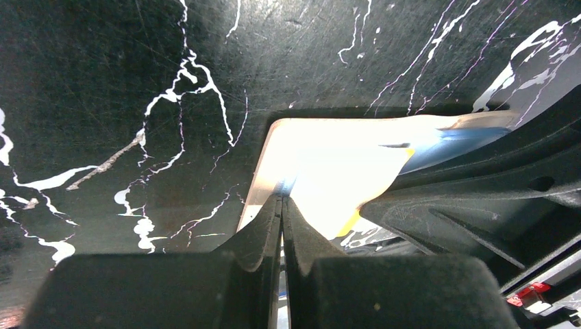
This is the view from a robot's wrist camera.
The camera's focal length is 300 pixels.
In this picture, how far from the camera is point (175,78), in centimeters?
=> It's roughly 8.4 centimeters from the lens.
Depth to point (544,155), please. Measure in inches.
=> It's roughly 5.4 inches from the lens.
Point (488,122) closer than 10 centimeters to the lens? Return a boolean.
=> false
